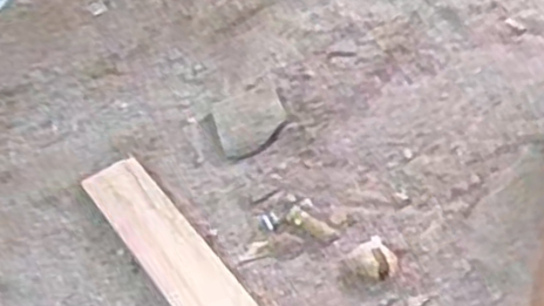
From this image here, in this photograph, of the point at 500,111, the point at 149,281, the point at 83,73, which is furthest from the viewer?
the point at 83,73

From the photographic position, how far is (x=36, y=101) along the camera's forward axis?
0.610 meters

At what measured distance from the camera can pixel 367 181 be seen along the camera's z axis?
52.2cm

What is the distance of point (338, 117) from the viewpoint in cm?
56.4

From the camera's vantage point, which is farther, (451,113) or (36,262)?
(451,113)

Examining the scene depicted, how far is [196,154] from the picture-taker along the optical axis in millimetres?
551

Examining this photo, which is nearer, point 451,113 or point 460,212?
point 460,212

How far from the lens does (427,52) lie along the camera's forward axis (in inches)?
24.25

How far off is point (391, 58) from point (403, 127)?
0.077 m

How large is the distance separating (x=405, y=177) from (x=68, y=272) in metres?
0.212

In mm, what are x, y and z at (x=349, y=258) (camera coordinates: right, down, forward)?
(45, 60, 476)

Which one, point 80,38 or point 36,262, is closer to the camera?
point 36,262

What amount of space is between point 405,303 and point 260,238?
0.096 meters

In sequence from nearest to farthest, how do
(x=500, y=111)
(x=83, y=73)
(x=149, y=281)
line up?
(x=149, y=281) < (x=500, y=111) < (x=83, y=73)

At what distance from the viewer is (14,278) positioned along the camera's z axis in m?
0.496

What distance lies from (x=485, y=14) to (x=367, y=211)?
22.4 cm

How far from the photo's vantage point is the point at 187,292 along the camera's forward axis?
0.471 meters

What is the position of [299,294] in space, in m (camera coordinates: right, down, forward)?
(0.015, 0.079, 0.468)

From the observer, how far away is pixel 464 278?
0.462 m

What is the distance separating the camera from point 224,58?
0.631m

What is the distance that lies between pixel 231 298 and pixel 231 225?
0.181 ft

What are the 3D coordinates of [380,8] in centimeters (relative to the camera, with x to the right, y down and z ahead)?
(8.8, -11.6, 66.4)

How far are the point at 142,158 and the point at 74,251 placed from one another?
80 mm
